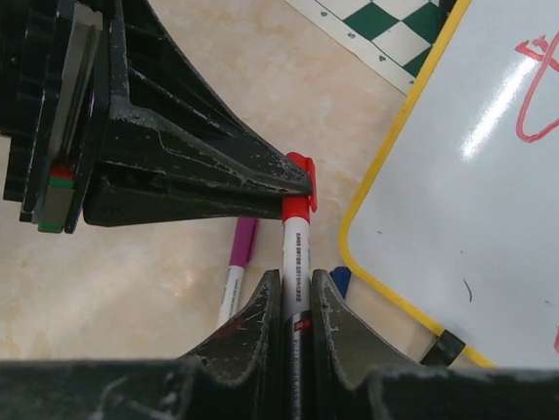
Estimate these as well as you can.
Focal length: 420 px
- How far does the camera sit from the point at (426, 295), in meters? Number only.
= 0.23
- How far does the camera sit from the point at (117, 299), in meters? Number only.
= 0.29
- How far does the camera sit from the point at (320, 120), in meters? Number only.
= 0.33
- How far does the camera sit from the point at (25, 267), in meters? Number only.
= 0.30
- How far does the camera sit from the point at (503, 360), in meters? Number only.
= 0.21
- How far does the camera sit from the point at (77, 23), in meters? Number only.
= 0.11
